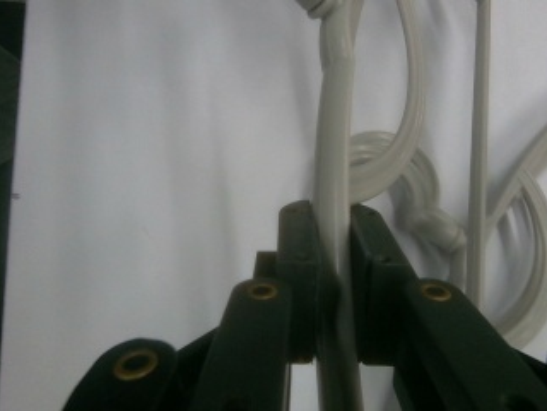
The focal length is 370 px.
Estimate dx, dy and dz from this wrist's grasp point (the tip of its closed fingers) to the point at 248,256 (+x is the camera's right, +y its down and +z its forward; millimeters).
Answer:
(-27, 19, 80)

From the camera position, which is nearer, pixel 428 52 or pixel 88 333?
pixel 88 333

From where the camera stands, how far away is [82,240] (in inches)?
7.25

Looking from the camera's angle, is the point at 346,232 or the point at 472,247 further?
the point at 472,247

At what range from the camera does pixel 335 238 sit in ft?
0.300

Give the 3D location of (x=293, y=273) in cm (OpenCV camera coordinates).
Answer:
(0.4, 1.4, 7.5)

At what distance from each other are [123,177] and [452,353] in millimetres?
180

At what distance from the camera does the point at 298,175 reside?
208 millimetres

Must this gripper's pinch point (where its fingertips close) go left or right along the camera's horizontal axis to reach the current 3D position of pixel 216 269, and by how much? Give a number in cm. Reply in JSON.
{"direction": "left", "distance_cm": 4.3}

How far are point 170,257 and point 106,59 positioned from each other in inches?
4.70

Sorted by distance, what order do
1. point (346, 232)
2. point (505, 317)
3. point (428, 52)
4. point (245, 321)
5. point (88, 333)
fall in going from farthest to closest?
point (428, 52), point (505, 317), point (88, 333), point (346, 232), point (245, 321)

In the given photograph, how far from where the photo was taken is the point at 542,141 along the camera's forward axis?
9.07 inches

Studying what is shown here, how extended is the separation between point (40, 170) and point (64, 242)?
4.0cm

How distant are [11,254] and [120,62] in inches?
4.53

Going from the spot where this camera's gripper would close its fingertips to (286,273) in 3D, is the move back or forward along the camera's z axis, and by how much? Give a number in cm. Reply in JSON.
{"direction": "back", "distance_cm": 3.7}

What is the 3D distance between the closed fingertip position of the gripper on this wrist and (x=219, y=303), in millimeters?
92

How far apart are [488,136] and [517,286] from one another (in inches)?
3.73

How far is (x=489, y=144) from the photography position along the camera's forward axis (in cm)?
22.9

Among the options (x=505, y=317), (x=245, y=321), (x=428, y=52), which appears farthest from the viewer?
(x=428, y=52)

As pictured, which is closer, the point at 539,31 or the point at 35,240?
the point at 35,240

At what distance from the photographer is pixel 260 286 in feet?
0.232

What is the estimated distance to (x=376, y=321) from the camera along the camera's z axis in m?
0.075

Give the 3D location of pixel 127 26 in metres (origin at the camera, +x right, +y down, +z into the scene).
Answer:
(-0.085, -0.105, 0.221)

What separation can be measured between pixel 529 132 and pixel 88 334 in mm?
283

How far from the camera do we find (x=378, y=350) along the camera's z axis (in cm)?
7.6

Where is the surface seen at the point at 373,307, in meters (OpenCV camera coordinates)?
(0.020, 0.021, 0.075)

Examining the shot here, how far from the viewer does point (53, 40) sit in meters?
0.212
